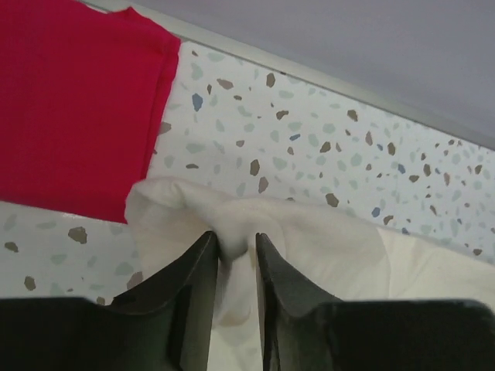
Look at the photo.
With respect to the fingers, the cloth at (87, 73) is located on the left.
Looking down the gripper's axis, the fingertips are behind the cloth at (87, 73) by 20.7 cm.
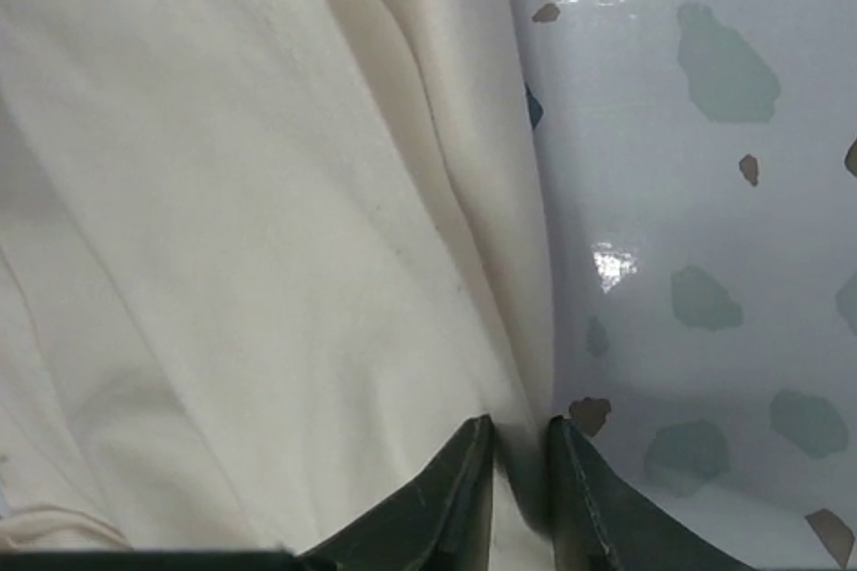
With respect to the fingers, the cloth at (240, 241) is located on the left.
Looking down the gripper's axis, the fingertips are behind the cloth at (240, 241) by 4.3 cm.
